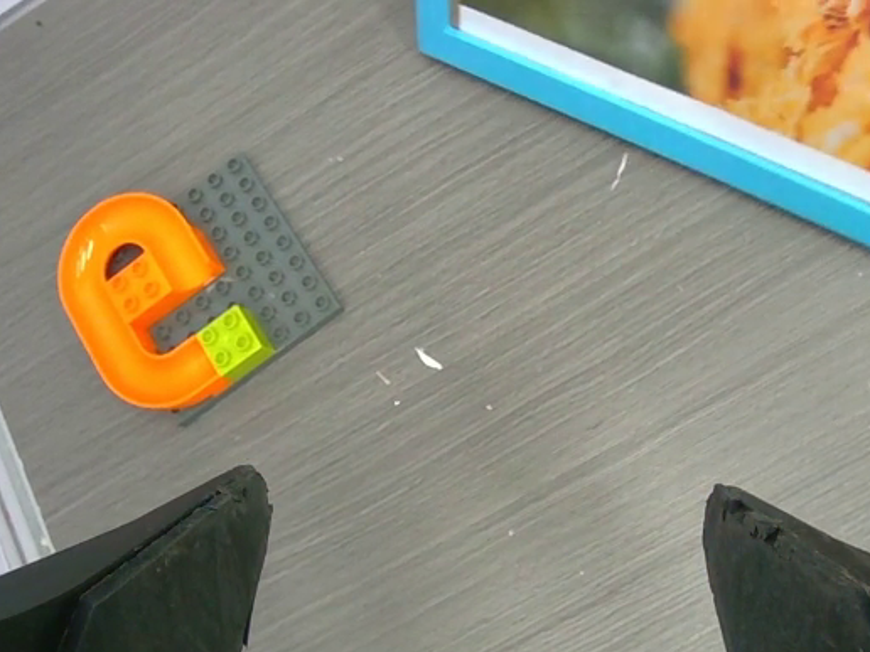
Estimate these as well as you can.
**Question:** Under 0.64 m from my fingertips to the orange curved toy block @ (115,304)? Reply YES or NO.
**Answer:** YES.

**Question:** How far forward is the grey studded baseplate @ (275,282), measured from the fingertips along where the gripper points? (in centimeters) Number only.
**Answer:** 26.6

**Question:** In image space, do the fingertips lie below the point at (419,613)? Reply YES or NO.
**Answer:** NO.

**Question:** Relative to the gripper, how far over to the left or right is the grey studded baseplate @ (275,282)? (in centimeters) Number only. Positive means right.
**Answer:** -13.5

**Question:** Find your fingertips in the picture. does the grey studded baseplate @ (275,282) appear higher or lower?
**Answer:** Higher.

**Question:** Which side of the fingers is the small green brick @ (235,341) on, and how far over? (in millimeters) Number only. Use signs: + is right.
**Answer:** -152

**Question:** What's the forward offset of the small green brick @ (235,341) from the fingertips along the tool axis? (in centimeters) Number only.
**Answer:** 22.3

